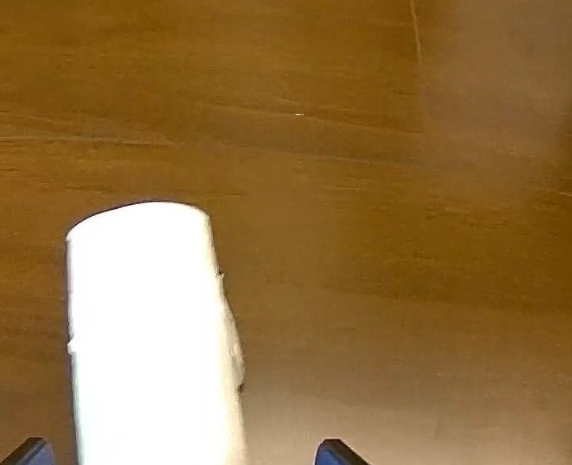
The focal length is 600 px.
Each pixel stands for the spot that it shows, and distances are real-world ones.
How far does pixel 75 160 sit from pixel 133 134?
25 millimetres

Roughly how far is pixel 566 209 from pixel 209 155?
14.2 centimetres

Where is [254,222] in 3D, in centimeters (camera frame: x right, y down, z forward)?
(-1.1, -0.3, 21.5)

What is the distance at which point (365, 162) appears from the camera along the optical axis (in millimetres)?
230

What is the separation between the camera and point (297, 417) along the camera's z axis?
0.601 feet

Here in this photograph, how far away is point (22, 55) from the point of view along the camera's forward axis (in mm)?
261

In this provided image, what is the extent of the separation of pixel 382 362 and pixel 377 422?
20mm

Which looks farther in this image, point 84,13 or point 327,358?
point 84,13

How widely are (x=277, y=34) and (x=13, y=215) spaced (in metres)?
0.140

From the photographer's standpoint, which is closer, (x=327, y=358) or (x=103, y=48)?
(x=327, y=358)

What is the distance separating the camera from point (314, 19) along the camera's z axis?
274mm

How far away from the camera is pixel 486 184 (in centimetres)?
22.9

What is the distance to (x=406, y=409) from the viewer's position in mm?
185

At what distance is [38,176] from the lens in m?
0.223

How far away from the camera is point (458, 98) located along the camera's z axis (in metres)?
0.254

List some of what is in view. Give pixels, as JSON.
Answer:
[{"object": "white cardboard tube", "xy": [158, 381]}]

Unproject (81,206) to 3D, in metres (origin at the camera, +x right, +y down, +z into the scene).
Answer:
(-0.075, -0.011, 0.216)
